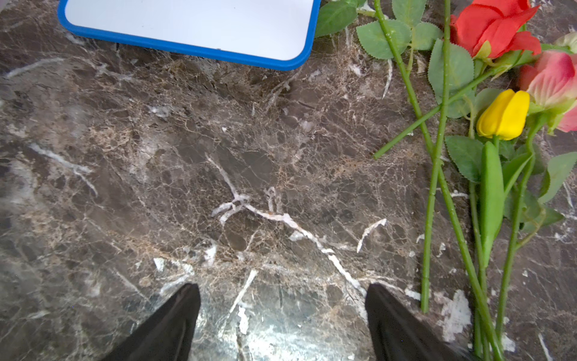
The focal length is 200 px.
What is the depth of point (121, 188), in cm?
16.3
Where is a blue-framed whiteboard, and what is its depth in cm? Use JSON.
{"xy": [193, 24], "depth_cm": 16.3}
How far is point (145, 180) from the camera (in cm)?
16.7
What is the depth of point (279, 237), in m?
0.179
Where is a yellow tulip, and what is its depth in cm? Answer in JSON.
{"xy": [504, 115], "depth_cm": 19.6}
